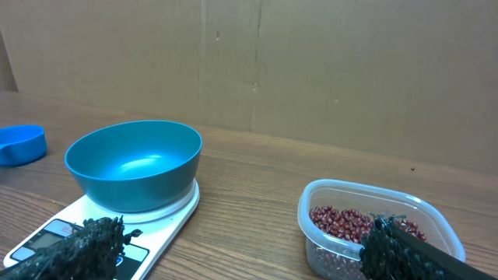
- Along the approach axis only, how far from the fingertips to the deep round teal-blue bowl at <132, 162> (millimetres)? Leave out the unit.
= 276
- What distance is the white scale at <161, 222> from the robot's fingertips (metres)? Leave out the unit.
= 0.260
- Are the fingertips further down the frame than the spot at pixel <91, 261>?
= no
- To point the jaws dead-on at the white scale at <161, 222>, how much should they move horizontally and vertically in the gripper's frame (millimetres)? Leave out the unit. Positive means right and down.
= -110, 158
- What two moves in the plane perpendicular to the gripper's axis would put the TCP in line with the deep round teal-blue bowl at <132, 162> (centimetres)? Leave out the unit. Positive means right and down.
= -18.4, 13.0
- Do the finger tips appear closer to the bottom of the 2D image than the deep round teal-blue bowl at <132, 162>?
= yes
